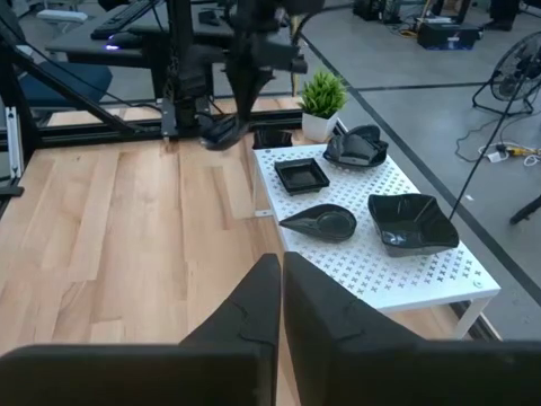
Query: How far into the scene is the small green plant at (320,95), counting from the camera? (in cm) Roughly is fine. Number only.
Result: 82
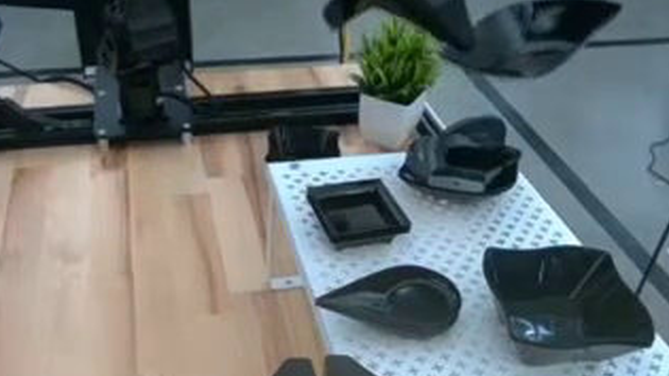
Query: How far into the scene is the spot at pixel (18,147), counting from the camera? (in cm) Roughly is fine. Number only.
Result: 84
